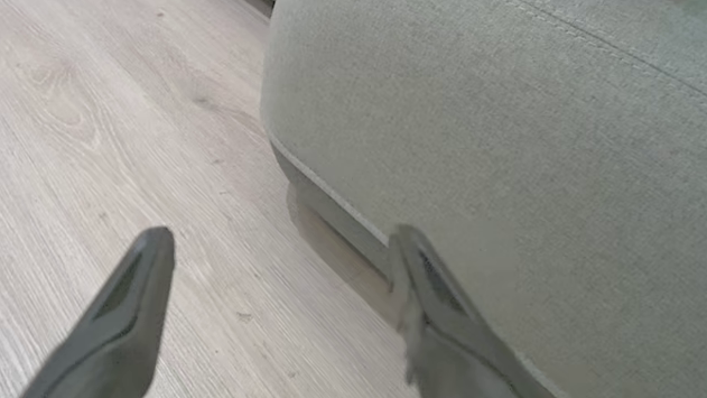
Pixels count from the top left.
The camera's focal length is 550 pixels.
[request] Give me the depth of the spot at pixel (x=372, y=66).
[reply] Around 41.9 centimetres
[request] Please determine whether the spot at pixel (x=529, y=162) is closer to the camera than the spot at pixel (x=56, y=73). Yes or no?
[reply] Yes
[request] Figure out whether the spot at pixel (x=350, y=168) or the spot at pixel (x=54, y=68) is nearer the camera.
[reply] The spot at pixel (x=350, y=168)
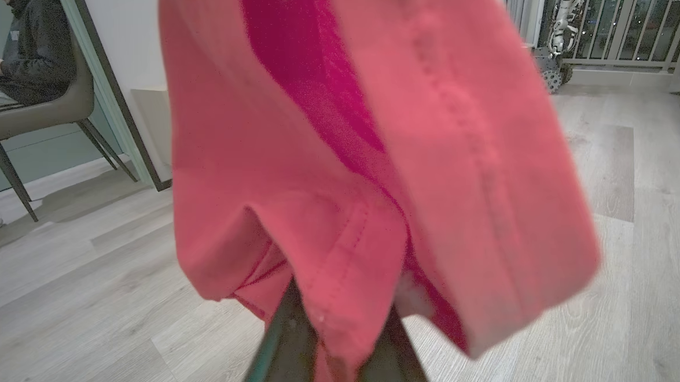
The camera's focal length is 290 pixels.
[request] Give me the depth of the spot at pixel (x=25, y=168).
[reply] Around 171.0 centimetres
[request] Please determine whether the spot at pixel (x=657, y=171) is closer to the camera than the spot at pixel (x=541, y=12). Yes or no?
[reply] Yes
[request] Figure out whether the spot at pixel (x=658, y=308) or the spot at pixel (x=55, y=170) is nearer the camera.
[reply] The spot at pixel (x=658, y=308)
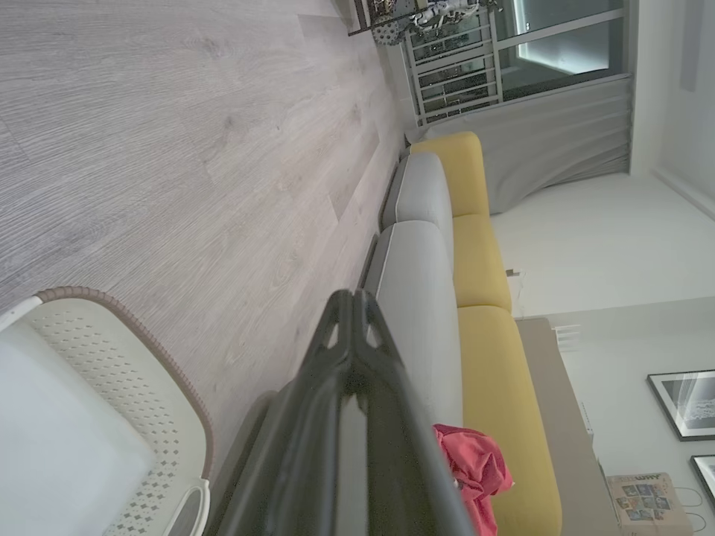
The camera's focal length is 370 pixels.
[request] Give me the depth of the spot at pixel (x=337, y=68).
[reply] Around 176.3 centimetres
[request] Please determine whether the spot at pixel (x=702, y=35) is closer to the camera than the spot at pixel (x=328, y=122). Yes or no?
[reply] No
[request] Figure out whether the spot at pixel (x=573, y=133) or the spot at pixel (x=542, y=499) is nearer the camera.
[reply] The spot at pixel (x=542, y=499)
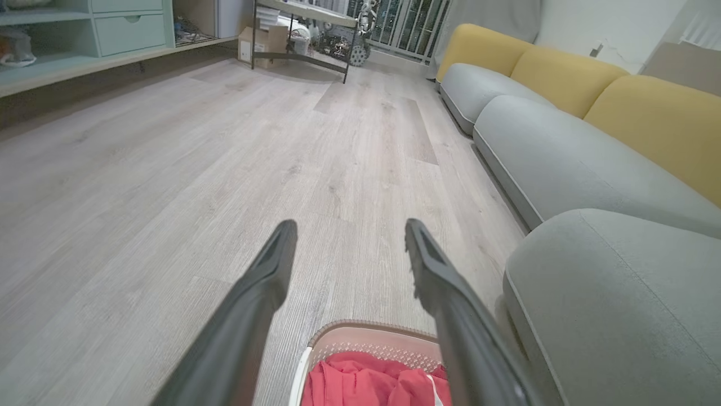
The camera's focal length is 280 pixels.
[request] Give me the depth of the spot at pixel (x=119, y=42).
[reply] Around 108.1 centimetres
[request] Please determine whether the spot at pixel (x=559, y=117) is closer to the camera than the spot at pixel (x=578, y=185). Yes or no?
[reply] No
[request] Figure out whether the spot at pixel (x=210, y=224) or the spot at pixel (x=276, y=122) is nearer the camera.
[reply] The spot at pixel (x=210, y=224)
